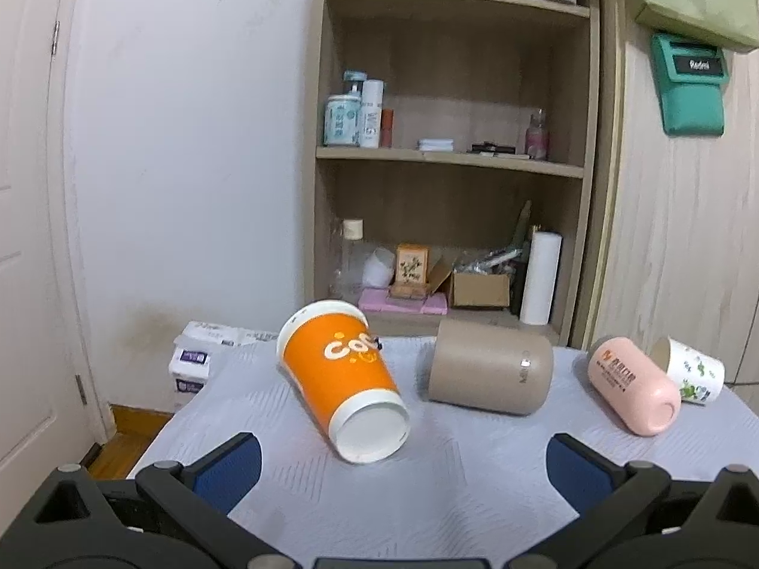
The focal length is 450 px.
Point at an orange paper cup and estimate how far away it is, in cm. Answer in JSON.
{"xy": [343, 380], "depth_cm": 31.6}
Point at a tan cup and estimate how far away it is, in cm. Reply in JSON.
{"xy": [490, 374], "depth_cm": 36.2}
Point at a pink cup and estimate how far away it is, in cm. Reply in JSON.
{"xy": [633, 392], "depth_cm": 35.3}
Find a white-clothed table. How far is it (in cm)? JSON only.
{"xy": [478, 502], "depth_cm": 28.2}
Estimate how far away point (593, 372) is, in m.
0.422
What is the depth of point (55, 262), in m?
1.013
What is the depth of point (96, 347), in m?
1.229
